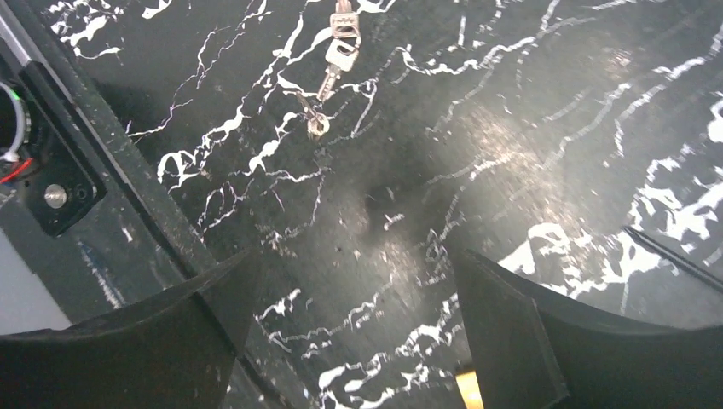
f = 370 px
pixel column 279, row 20 observed depth ... 252 mm
est. distance pixel column 279, row 20 to pixel column 430, row 99 ... 118 mm
pixel column 292, row 24 observed depth ... 250 mm
pixel column 96, row 184 depth estimate ... 298 mm
straight-line distance pixel column 292, row 24 to pixel column 338, row 234 ... 147 mm
